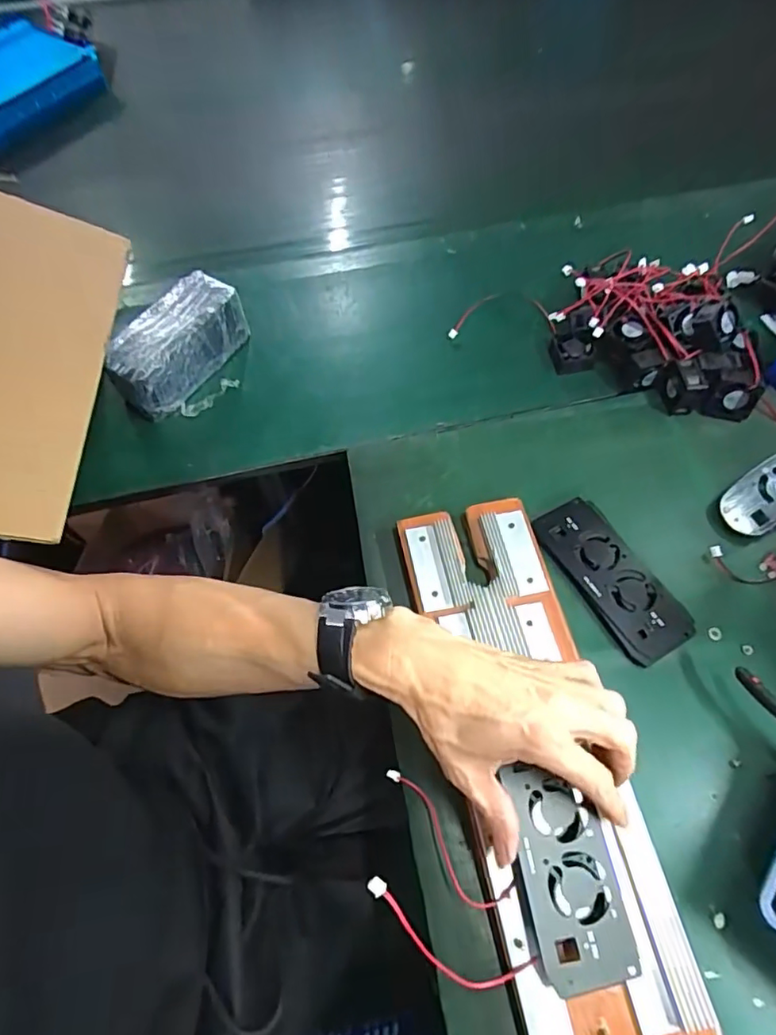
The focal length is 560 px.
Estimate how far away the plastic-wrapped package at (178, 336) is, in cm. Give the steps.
Opposite edges: (120, 394), (240, 298)
True size ≈ 15.8 cm
Apparent size = √((240 - 120)² + (394 - 298)²) = 154 px
Distance from the camera = focal length · true size / apparent size = 560 · 15.8 / 154 = 57.5 cm
